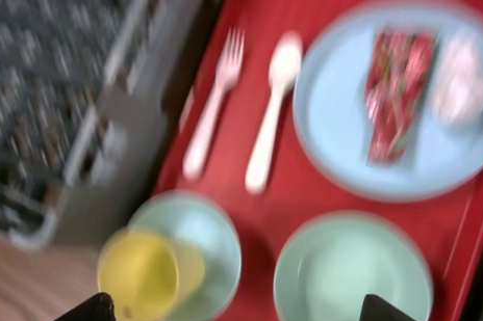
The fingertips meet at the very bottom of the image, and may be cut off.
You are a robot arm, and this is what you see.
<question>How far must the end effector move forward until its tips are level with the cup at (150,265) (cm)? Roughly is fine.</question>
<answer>16 cm</answer>
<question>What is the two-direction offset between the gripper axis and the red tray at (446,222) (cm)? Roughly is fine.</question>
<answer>18 cm to the right, 8 cm down</answer>
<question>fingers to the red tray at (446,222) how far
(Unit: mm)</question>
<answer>275 mm</answer>
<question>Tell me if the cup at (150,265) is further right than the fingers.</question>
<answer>nope</answer>
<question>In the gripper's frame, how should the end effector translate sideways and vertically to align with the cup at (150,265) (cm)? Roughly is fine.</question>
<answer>7 cm to the left, 11 cm down</answer>
